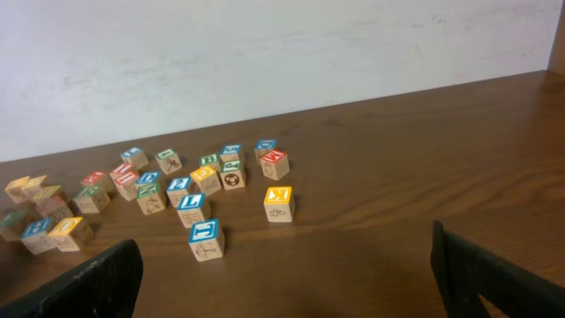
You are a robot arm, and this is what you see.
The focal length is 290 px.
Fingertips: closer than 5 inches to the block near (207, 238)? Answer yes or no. no
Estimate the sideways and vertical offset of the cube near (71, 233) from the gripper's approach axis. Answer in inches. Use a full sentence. It's 10.1 inches left and 6.3 inches down in the gripper's frame.
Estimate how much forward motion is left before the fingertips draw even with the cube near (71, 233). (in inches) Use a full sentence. For the fingertips to be even with the cube near (71, 233), the arm must advance 8.1 inches.
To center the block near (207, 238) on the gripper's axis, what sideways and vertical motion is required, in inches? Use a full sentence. It's 3.0 inches left and 5.1 inches down in the gripper's frame.
